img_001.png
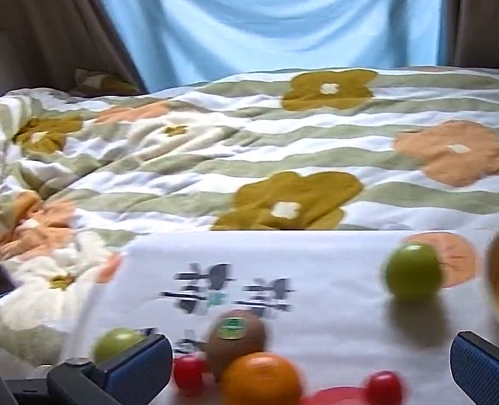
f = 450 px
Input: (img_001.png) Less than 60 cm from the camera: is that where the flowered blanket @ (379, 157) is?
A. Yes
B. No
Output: B
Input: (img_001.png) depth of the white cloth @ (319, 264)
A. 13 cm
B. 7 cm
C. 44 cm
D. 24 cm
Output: C
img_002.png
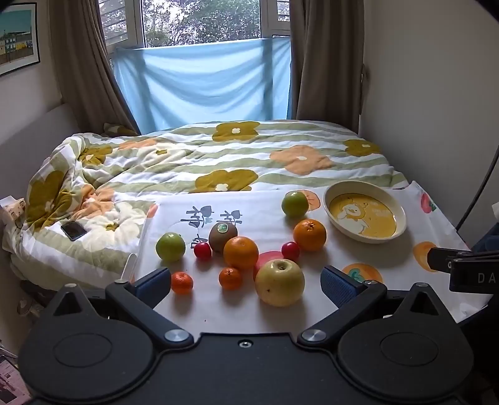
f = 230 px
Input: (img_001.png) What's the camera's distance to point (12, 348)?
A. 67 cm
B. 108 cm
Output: A
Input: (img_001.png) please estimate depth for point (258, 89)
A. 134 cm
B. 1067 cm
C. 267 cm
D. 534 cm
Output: A
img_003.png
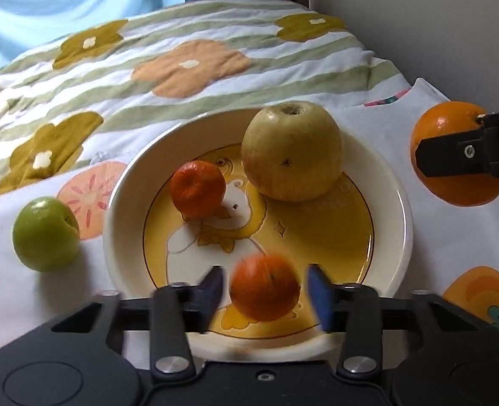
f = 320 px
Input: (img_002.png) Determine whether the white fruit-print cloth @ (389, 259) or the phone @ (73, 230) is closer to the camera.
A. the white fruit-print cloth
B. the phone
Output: A
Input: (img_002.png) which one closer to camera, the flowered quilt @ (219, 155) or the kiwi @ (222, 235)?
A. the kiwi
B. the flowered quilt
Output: A
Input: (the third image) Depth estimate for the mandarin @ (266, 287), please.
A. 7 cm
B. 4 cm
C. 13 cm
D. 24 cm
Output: C
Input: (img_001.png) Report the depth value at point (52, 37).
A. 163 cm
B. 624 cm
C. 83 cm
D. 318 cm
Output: A
